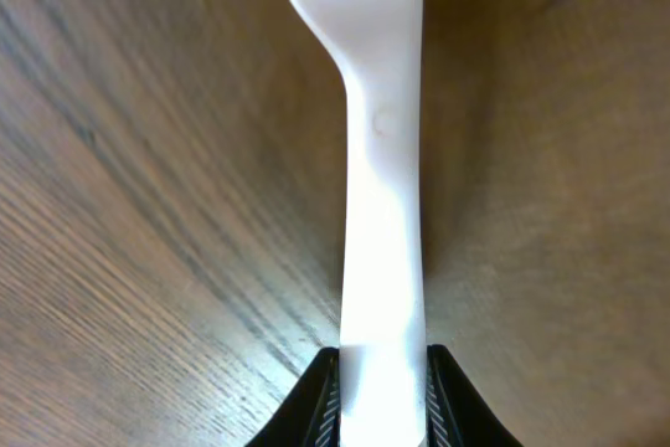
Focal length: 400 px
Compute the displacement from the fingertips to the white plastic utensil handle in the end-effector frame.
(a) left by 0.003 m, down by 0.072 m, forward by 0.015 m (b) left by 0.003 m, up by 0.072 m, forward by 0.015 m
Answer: (b) left by 0.003 m, up by 0.072 m, forward by 0.015 m
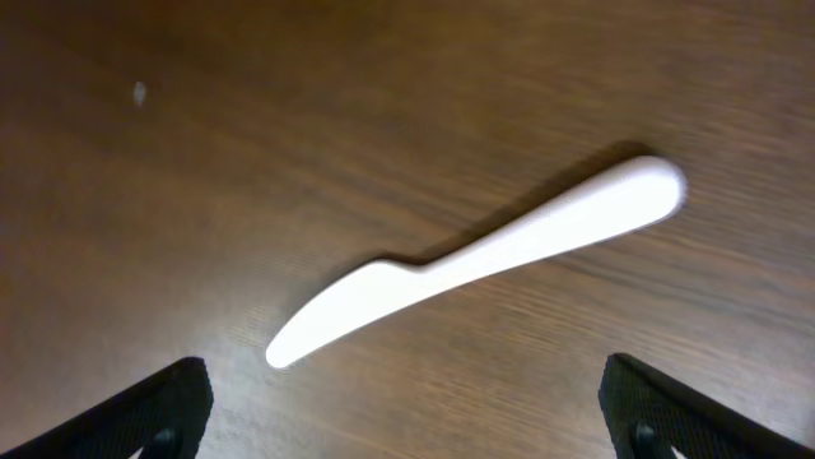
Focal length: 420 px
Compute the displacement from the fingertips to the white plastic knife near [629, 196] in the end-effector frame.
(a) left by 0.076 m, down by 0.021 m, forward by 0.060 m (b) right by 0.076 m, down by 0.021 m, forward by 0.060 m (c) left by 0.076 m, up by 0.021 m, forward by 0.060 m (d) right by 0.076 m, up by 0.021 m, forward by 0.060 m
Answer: (d) right by 0.076 m, up by 0.021 m, forward by 0.060 m
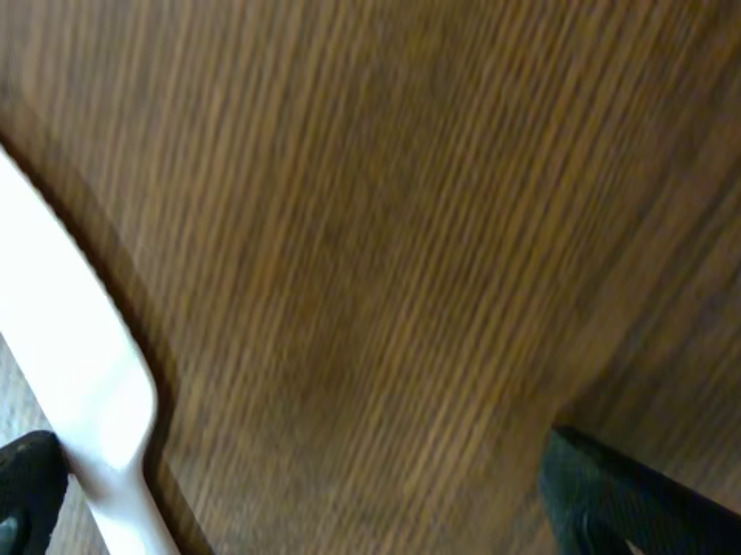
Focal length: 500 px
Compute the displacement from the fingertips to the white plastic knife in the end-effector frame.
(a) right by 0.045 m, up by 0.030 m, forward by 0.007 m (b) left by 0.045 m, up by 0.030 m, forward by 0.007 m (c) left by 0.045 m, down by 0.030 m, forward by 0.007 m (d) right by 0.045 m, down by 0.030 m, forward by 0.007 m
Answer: (b) left by 0.045 m, up by 0.030 m, forward by 0.007 m
